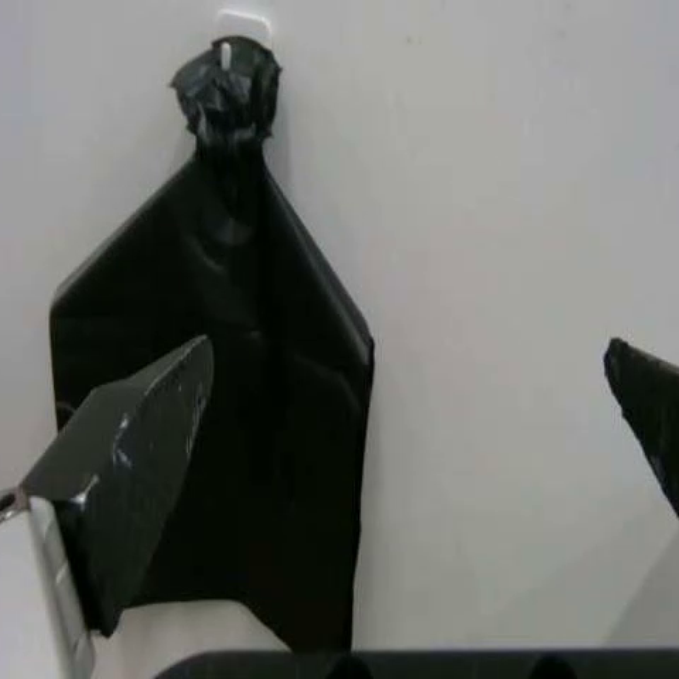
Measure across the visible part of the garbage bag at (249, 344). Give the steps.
True span ≈ 28.2 cm
Edge pixels: (51, 344), (372, 344)
Span in pixels = 372 − 51 = 321 px
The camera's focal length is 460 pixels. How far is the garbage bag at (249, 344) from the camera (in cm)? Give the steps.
Distance from the camera = focal length × true span ÷ span in pixels = 460 × 28.2 ÷ 321 = 40.4 cm
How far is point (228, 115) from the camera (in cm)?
35.9
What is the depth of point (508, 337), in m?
0.413
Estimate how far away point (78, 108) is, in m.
0.415
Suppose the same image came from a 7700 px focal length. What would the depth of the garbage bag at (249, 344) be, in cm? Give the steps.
Distance from the camera = focal length × true span ÷ span in pixels = 7700 × 28.2 ÷ 321 = 676.4 cm
